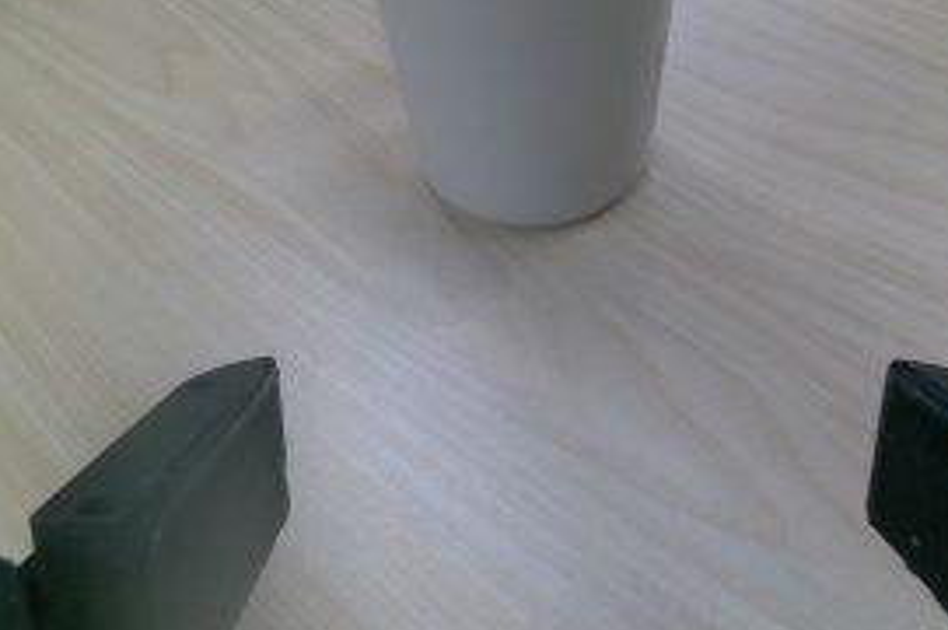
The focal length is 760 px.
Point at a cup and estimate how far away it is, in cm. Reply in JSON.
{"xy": [526, 61], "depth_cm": 16.4}
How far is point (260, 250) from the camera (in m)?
0.221
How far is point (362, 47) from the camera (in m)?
0.269
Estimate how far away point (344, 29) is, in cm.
27.6
